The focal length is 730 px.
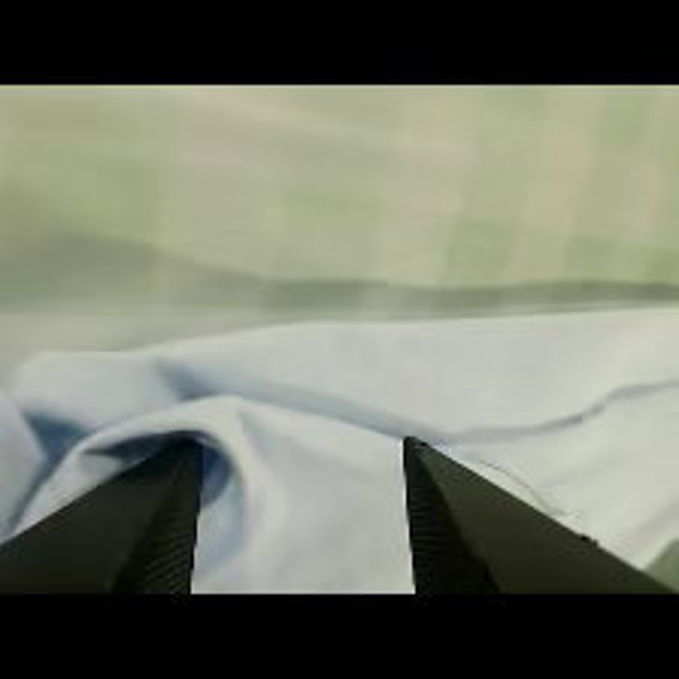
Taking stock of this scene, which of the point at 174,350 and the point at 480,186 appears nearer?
the point at 174,350

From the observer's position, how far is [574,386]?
1.184 feet

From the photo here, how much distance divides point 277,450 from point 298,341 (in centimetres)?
4.0

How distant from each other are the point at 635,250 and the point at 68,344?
11.20 inches

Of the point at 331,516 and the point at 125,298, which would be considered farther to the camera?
the point at 331,516

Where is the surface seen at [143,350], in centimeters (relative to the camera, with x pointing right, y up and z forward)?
(-4.7, 0.0, 19.9)

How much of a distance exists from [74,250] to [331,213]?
8.3cm

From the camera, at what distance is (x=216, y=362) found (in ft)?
0.708

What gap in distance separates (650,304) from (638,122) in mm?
106

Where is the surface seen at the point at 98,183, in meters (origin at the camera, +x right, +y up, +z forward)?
(-0.053, 0.041, 0.177)

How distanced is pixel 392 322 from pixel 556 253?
9.9 cm

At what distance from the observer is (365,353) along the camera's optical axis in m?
0.258

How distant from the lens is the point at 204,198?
19.7 centimetres

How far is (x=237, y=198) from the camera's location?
204 mm

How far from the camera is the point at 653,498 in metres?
0.450

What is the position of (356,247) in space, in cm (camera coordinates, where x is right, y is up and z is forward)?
(1.3, 3.4, 23.9)

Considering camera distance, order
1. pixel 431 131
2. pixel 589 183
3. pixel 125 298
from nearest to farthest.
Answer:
pixel 125 298
pixel 431 131
pixel 589 183

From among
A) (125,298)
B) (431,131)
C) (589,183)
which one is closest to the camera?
(125,298)

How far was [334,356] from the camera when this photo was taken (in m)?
0.249

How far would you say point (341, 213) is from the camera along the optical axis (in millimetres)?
230

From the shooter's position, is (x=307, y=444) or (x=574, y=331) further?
(x=574, y=331)

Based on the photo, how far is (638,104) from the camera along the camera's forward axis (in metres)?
0.320

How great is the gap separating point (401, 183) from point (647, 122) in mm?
156
